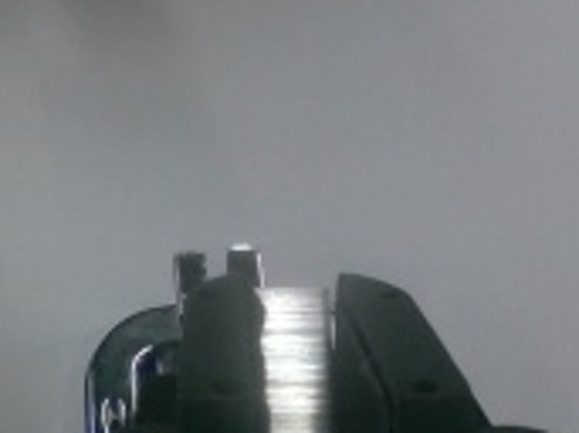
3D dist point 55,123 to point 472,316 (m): 0.119
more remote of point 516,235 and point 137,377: point 516,235
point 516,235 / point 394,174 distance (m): 0.033
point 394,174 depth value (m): 0.192
